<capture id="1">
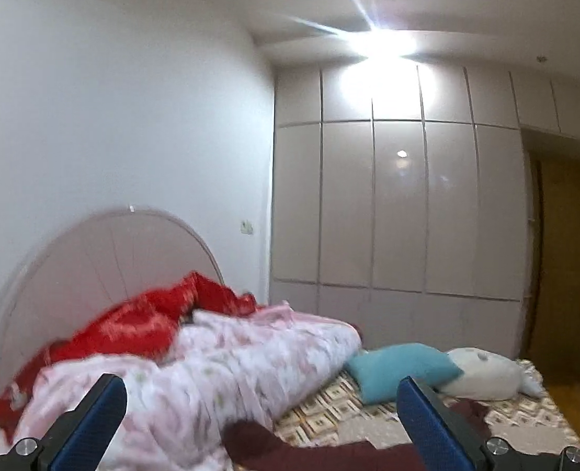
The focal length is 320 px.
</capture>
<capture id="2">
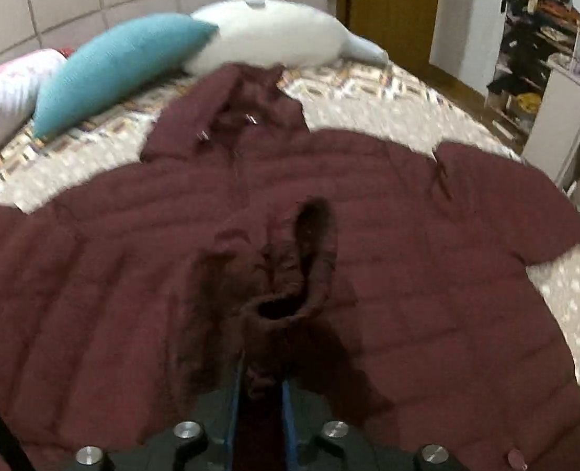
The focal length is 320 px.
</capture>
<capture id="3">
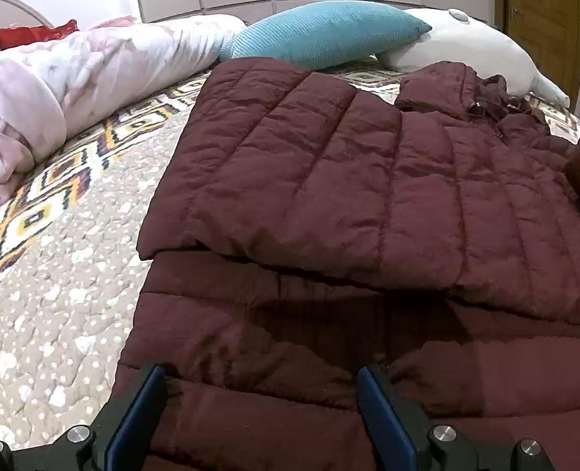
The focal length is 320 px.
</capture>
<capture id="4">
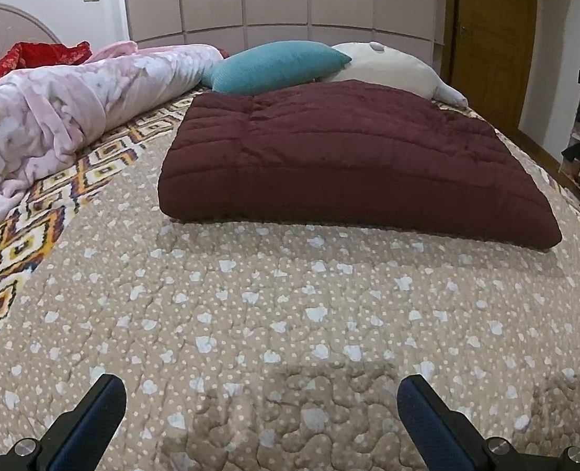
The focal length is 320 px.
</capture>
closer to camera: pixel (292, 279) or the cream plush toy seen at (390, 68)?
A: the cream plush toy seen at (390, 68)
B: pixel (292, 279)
B
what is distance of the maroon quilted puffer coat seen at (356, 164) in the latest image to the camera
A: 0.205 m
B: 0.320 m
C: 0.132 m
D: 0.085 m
B
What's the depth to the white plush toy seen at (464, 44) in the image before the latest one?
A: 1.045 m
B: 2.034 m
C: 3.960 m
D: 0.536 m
D
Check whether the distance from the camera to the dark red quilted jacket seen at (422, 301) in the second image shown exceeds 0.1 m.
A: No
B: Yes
B
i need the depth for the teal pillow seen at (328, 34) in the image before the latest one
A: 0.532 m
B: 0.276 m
A
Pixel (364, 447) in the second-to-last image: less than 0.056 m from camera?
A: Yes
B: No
B
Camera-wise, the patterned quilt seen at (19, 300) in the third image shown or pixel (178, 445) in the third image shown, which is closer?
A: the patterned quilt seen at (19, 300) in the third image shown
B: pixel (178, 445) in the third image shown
B
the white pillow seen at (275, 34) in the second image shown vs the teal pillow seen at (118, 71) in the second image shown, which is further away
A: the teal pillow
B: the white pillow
B
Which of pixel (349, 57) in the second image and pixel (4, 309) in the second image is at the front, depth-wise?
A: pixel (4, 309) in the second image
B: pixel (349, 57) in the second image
A
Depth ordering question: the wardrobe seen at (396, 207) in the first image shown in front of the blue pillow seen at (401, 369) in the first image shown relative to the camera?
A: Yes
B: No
B
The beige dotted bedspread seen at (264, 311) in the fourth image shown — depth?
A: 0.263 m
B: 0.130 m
A
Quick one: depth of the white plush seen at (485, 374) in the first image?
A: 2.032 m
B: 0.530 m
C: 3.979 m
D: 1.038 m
D
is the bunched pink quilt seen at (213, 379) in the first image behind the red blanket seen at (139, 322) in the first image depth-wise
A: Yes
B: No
B
